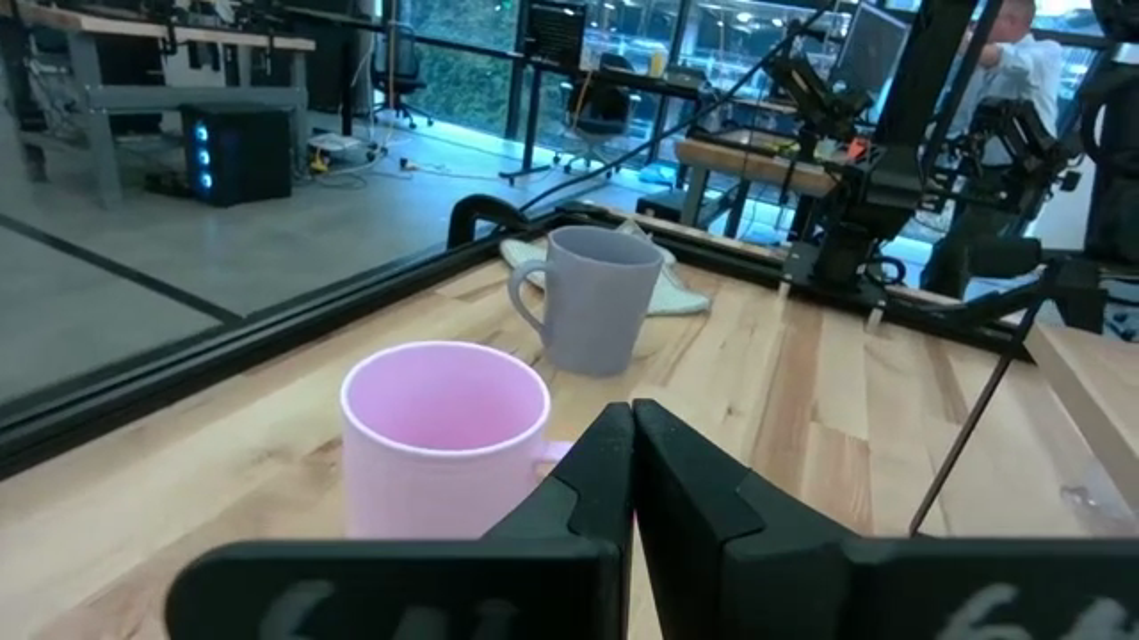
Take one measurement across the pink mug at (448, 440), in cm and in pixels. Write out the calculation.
Real span ~ 7.7 cm
Edge pixels: (344, 440), (543, 440)
Span in the image = 543 - 344 = 199 px
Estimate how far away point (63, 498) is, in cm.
27.1
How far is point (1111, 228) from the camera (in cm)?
36.0
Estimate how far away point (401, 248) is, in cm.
282.7
